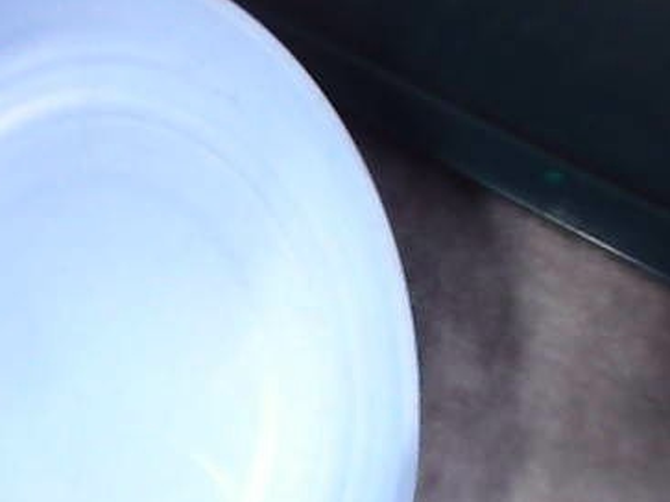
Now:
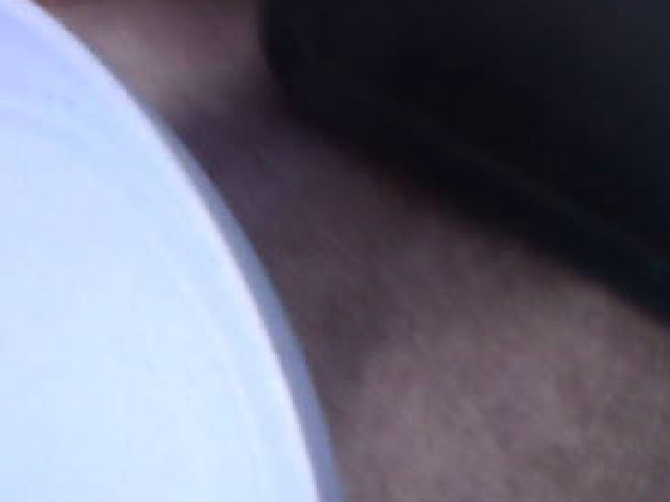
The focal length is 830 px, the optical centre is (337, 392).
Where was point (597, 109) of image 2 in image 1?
[489, 19]
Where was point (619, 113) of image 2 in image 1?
[513, 22]
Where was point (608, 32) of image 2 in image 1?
out of view
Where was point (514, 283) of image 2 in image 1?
[410, 223]
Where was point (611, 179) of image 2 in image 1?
[508, 99]
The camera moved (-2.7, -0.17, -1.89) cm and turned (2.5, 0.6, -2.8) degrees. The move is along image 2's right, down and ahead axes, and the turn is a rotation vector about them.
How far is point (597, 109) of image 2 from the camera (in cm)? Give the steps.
In image 1: (489, 19)
Lens distortion: small
Without the rotation = (489, 19) rotated by (-2.5, -0.6, 2.8) degrees = (494, 70)
Parallax in x = 494 - 597 = -103 px
Pixels from centre = 494 - 337 = 157 px
Depth = (focal length * move right - pixels from centre * move ahead) / parallax = (830 * (-2.7) - 157 * (-1.89)) / (-103) = (-2241 - (-296.73)) / (-103) = -1944.27 / (-103) = 18.9 cm
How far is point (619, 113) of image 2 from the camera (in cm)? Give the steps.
In image 1: (513, 22)
Lens distortion: small
Without the rotation = (513, 22) rotated by (-2.5, -0.6, 2.8) degrees = (517, 74)
Parallax in x = 517 - 619 = -102 px
Pixels from centre = 517 - 337 = 180 px
Depth = (focal length * move right - pixels from centre * move ahead) / parallax = (830 * (-2.7) - 180 * (-1.89)) / (-102) = (-2241 - (-340.2)) / (-102) = -1900.8 / (-102) = 18.6 cm
